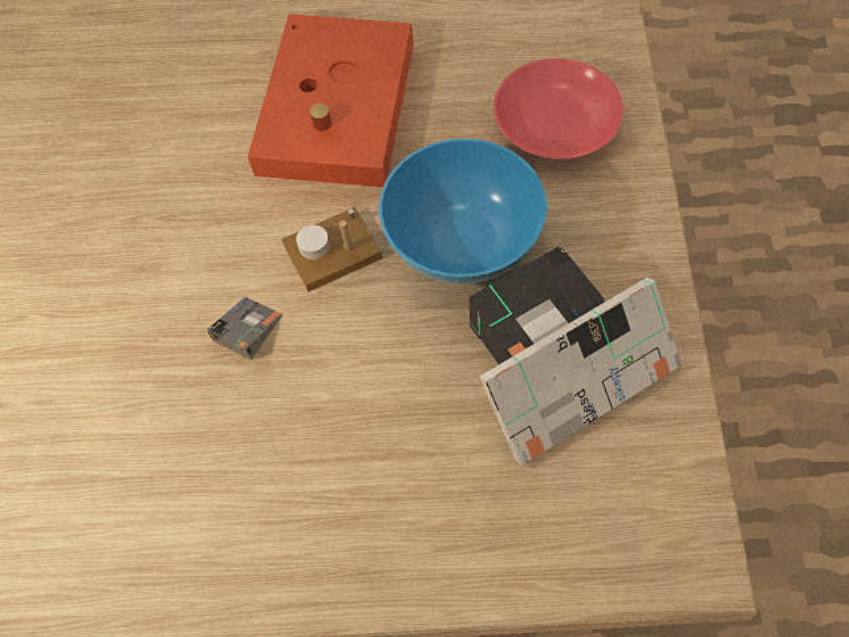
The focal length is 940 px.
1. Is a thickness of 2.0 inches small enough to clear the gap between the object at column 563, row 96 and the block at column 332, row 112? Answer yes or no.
Yes
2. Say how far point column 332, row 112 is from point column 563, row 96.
9.6 inches
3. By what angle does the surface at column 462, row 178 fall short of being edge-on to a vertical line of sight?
39 degrees
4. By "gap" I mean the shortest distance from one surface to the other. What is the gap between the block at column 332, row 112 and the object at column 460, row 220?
1.2 inches
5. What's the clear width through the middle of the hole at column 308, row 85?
0.7 inches
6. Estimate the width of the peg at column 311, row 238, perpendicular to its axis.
1.2 inches
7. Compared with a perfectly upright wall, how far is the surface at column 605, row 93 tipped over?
45 degrees
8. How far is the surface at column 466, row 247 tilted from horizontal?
0 degrees
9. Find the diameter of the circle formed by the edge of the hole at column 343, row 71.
1.2 inches
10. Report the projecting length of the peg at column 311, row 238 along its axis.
0.6 inches
